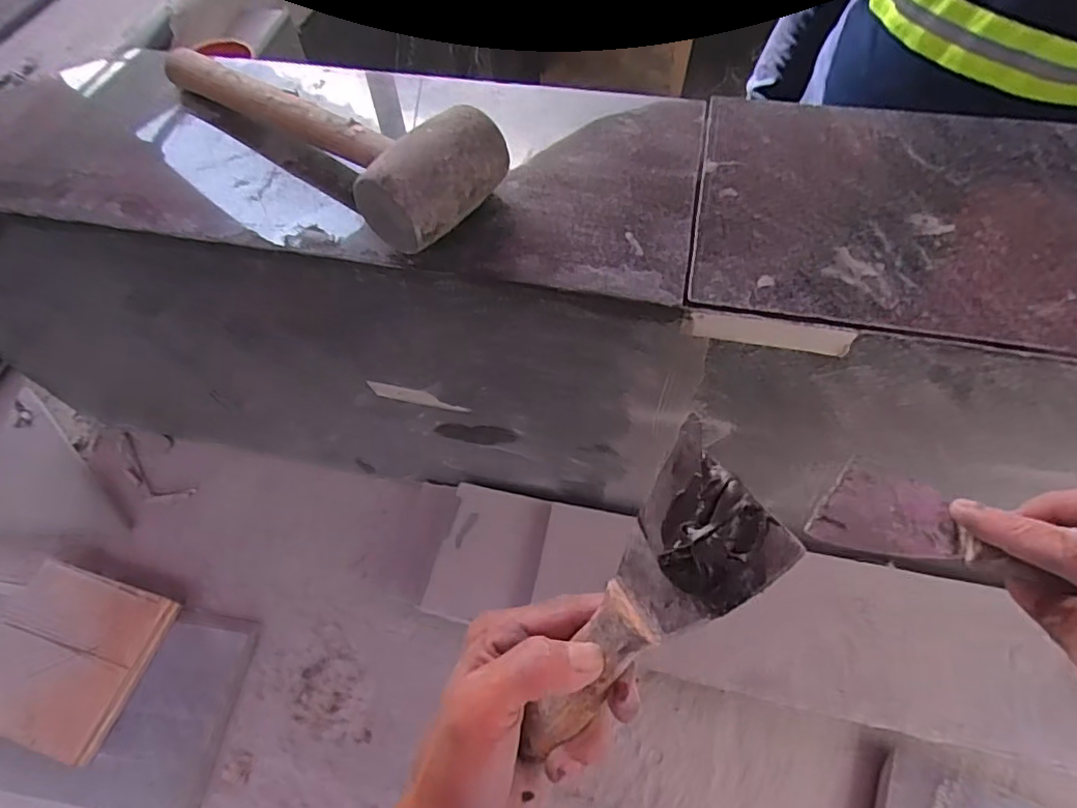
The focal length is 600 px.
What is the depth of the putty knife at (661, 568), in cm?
27.3
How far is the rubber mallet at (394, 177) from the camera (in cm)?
44.5
